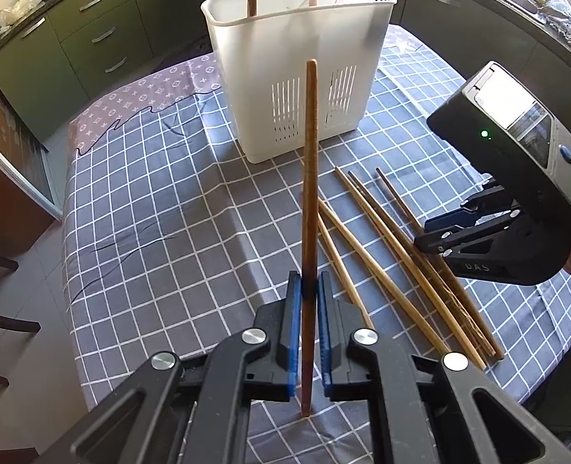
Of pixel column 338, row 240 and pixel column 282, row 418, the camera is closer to pixel column 282, row 418.
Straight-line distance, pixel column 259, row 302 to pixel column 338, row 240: 8.6 cm.
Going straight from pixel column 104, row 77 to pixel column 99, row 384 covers 171.3 cm.
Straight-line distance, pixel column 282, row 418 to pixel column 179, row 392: 16.3 cm.
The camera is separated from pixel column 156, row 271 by 24.3 cm.
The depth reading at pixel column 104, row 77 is 125.7 cm.
